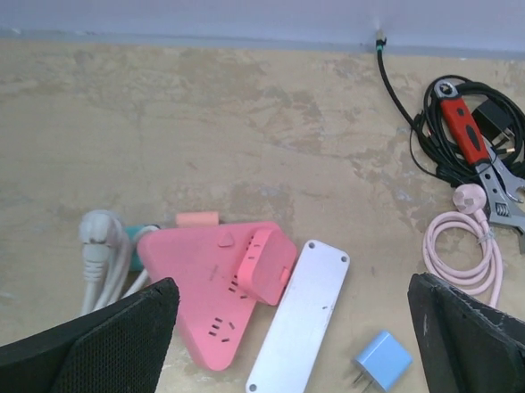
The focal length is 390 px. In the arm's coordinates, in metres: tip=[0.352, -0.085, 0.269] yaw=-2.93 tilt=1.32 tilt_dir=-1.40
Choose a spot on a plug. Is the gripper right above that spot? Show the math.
Plug: pixel (384, 360)
Going straight down, the gripper lands at: (269, 355)
Error right in the image ≈ 0.108 m
Error up in the image ≈ -0.002 m
Image right, in the arm's axes = (cos(yaw), sin(yaw)) = (cos(-2.93), sin(-2.93)) = (-0.978, -0.210)
Image up, in the arm's axes = (-sin(yaw), cos(yaw)) = (0.210, -0.978)
Move = error right × image right + error up × image up = 0.108 × (-0.978, -0.210) + (-0.002) × (0.210, -0.978) = (-0.106, -0.021) m
New position = tip + move = (0.352, -0.085) + (-0.106, -0.021) = (0.246, -0.106) m
Distance to move = √((-0.106)² + (-0.021)²) = 0.108 m
Lined up (within 0.02 m)? 0.108 ≥ 0.02, so no
